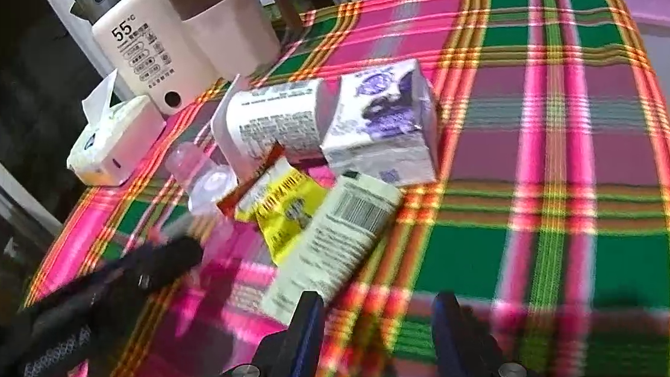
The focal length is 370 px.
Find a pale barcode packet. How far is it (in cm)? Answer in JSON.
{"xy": [355, 212], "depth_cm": 17.3}
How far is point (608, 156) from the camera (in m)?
0.16
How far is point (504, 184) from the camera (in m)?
0.17
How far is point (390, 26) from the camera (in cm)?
32.3
